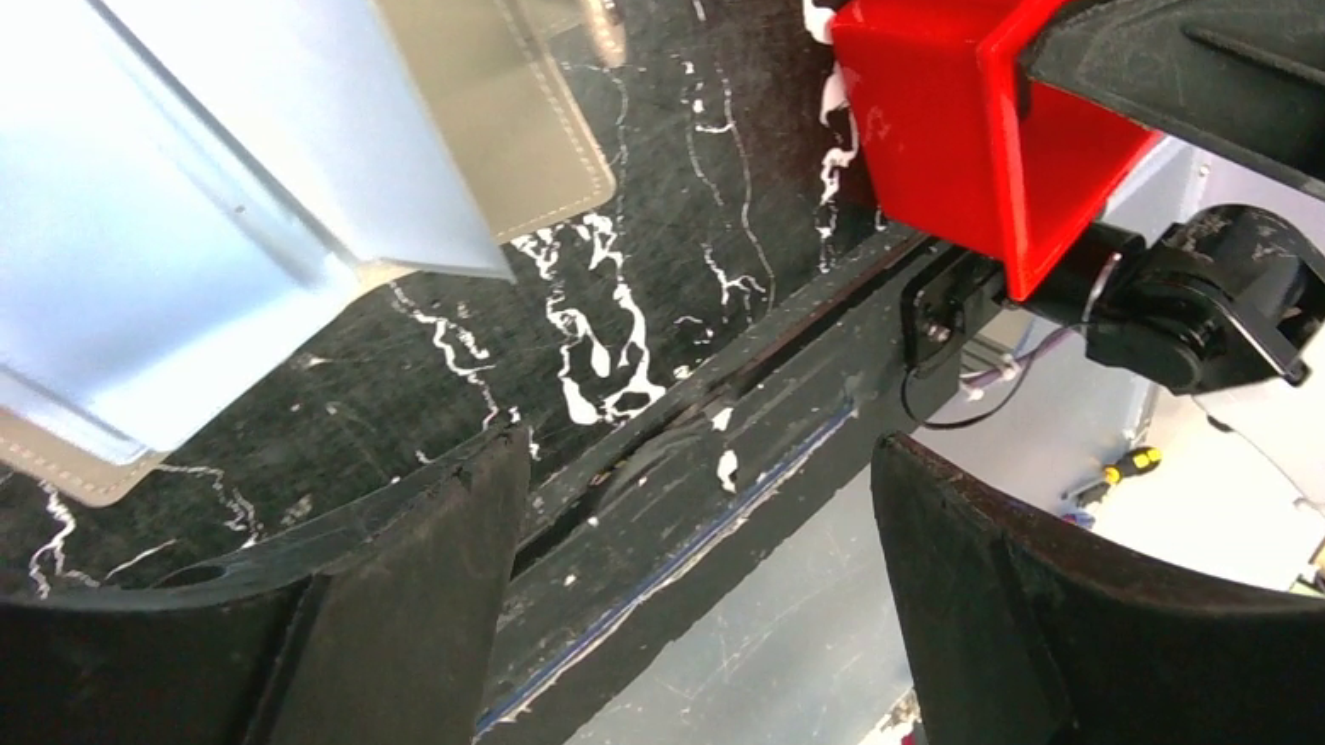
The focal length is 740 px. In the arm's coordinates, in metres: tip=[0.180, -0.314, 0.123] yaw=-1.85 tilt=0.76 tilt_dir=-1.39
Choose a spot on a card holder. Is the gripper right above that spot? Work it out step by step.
Card holder: at (203, 196)
Where the gripper would land: (462, 264)
Offset right in the image ~ -0.059 m
Offset up in the image ~ 0.038 m
Image right, in the arm's axes = (cos(yaw), sin(yaw)) = (cos(-1.85), sin(-1.85)) = (-0.276, -0.961)
Image up, in the arm's axes = (-sin(yaw), cos(yaw)) = (0.961, -0.276)
Move = offset right * image right + offset up * image up = -0.059 * (-0.276, -0.961) + 0.038 * (0.961, -0.276) = (0.053, 0.046) m
Target = tip + move = (0.180, -0.314) + (0.053, 0.046) = (0.233, -0.268) m
Length of the move = sqrt(0.053**2 + 0.046**2) = 0.070 m
Lined up (within 0.02 m)? 0.070 >= 0.02, so no
